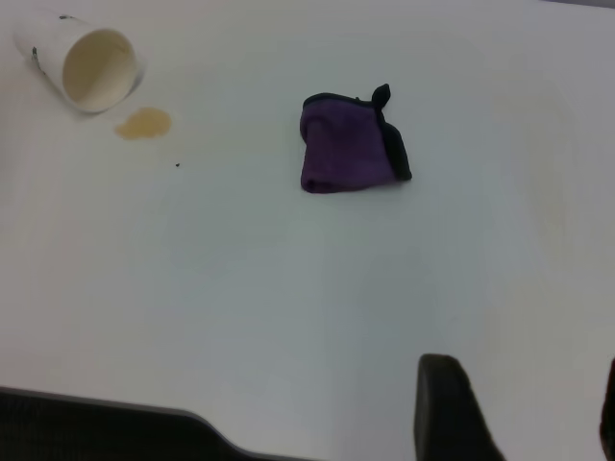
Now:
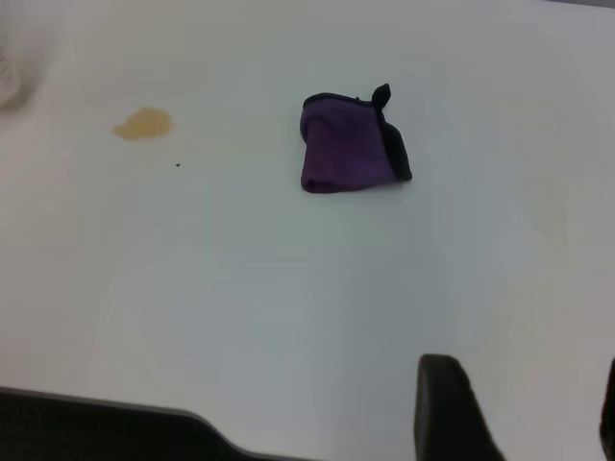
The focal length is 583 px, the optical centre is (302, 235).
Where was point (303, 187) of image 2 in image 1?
[303, 188]
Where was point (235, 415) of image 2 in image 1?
[235, 415]
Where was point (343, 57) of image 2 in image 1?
[343, 57]
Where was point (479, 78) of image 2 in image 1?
[478, 78]
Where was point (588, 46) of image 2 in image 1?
[588, 46]
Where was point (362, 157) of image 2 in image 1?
[362, 157]
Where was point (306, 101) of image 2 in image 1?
[305, 101]
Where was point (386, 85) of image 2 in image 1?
[386, 86]
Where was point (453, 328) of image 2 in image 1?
[452, 329]
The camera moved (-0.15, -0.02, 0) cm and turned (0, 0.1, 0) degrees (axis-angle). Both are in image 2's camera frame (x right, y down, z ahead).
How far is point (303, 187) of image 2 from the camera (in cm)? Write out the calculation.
In image 1: (303, 188)
Lens distortion: small
With the camera's turn undone = (303, 188) rotated by (0, -0.1, 0) degrees = (302, 188)
Shift in x = 302 - 303 = -1 px, too small to triangulate
Depth by eye ~ 58.9 cm
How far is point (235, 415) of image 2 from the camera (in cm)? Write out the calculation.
In image 1: (235, 415)
Lens distortion: small
With the camera's turn undone = (235, 415) rotated by (0, -0.1, 0) degrees = (234, 415)
Shift in x = 234 - 235 = -1 px, too small to triangulate
Depth by eye ~ 46.9 cm
